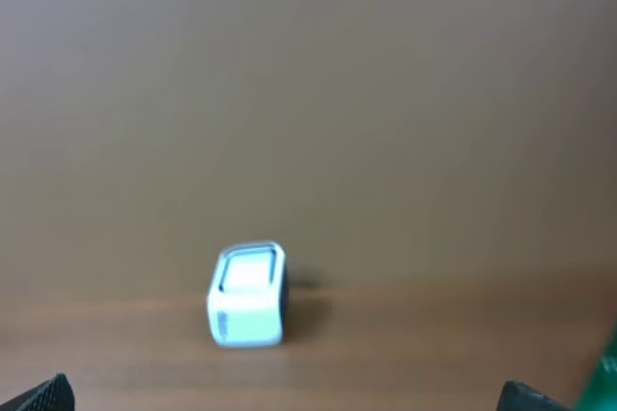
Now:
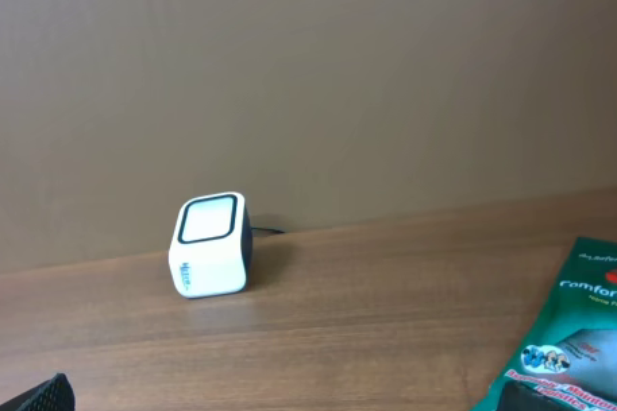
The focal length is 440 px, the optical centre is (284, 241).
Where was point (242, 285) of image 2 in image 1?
[277, 339]
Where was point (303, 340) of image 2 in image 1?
[334, 401]
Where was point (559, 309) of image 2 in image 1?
[604, 394]
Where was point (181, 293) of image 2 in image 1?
[218, 342]
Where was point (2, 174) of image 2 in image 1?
[59, 215]
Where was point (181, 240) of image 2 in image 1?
[221, 289]
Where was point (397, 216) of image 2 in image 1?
[434, 279]
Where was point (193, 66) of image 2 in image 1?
[245, 127]
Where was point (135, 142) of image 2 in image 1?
[184, 193]
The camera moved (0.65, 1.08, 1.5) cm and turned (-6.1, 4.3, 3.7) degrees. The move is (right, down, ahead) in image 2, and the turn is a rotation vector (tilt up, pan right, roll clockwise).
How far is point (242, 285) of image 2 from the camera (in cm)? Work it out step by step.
Same point in image 1: (277, 339)
Lens distortion: small
With the camera's turn undone = (277, 339) rotated by (6.1, -4.3, -3.7) degrees = (249, 292)
Shift in x = 249 - 242 = 7 px, too small to triangulate
Depth by eye ≈ 51.7 cm
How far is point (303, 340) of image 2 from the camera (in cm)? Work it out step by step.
Same point in image 1: (334, 401)
Lens distortion: small
With the camera's turn undone = (334, 401) rotated by (6.1, -4.3, -3.7) degrees = (308, 347)
Shift in y = 347 - 340 = 7 px, too small to triangulate
Depth by eye ≈ 41.4 cm
